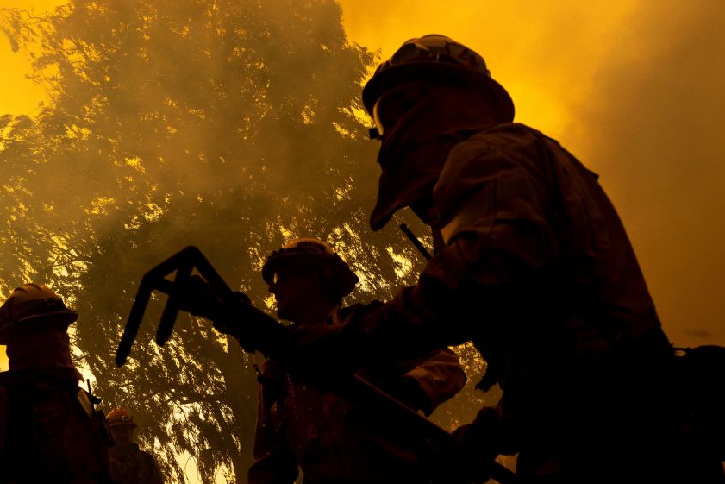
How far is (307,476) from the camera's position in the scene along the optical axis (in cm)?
378

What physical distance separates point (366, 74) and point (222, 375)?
24.7ft

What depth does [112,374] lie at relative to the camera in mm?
15181

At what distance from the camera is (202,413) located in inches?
610

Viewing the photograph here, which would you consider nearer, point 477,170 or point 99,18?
point 477,170

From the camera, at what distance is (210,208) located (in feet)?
51.8

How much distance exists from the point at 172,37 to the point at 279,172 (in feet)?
13.5

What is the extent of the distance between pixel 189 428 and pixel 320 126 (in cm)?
696

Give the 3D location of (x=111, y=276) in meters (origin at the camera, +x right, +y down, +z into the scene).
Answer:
(-5.05, 0.69, 15.17)

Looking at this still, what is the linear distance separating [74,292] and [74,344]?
1.09m

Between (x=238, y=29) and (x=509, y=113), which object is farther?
(x=238, y=29)

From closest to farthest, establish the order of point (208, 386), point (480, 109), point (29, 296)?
point (480, 109), point (29, 296), point (208, 386)

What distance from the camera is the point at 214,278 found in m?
2.44

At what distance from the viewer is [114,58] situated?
17061 mm

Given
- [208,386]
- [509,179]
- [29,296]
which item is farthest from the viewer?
[208,386]

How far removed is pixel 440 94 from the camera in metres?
2.78

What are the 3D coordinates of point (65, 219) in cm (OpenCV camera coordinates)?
(-632, -48, 1594)

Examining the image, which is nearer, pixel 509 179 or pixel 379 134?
pixel 509 179

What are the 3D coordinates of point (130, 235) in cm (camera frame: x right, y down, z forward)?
(-477, -13, 1552)

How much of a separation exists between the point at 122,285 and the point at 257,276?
271 centimetres

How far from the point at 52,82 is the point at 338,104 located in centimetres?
673

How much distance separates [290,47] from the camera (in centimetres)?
1728

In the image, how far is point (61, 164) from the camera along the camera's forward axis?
16144 mm
